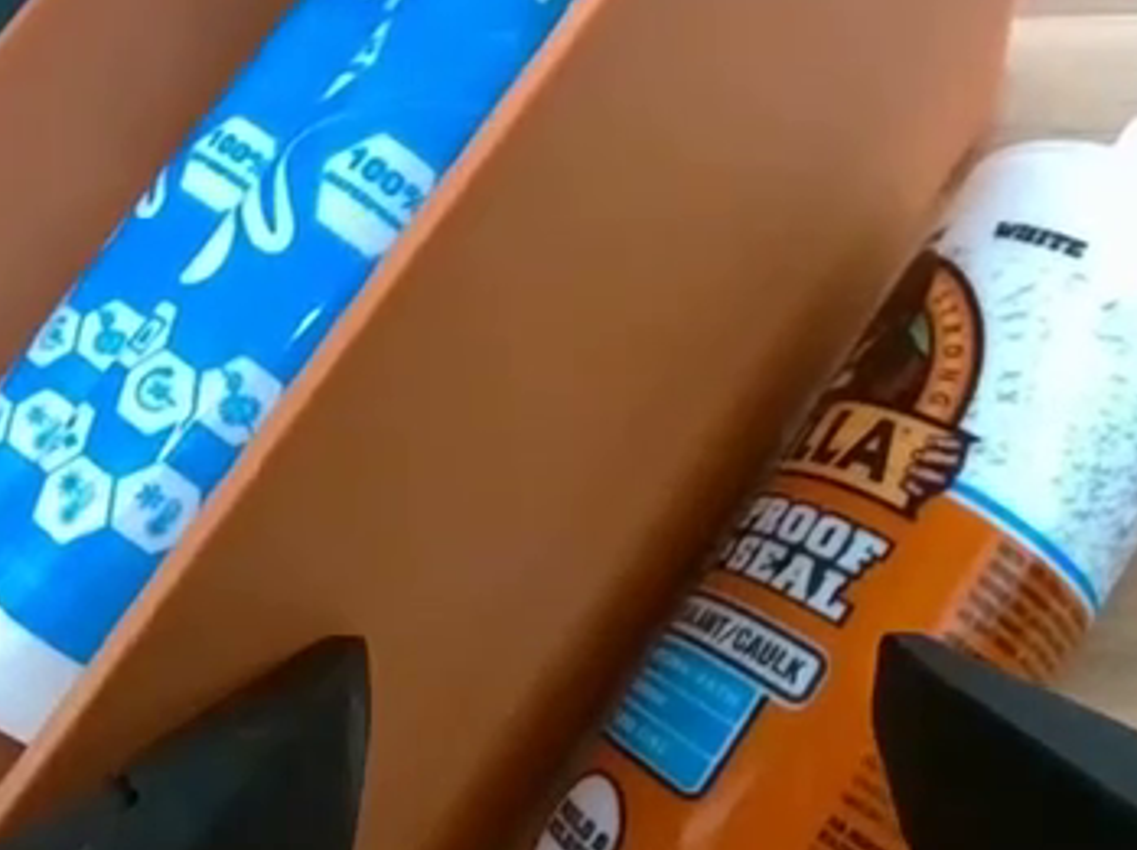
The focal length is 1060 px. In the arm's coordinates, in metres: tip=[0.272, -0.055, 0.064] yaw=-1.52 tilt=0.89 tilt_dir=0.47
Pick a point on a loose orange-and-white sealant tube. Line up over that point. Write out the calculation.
Loose orange-and-white sealant tube: pixel (881, 561)
Going straight down, the gripper lands at: (737, 741)
Error right in the picture ≈ 0.021 m
Error up in the picture ≈ 0.022 m
Picture right, in the arm's axes = (cos(yaw), sin(yaw)) = (cos(-1.52), sin(-1.52)) = (0.051, -0.999)
Picture up, in the arm's axes = (-sin(yaw), cos(yaw)) = (0.999, 0.051)
Move = error right · picture right + error up · picture up = 0.021 · (0.051, -0.999) + 0.022 · (0.999, 0.051) = (0.023, -0.020) m
Goal = tip + move = (0.272, -0.055) + (0.023, -0.020) = (0.295, -0.075) m
Distance to move = √(0.023² + (-0.020)²) = 0.030 m
Already lined up (within 0.02 m)? 0.030 ≥ 0.02, so no
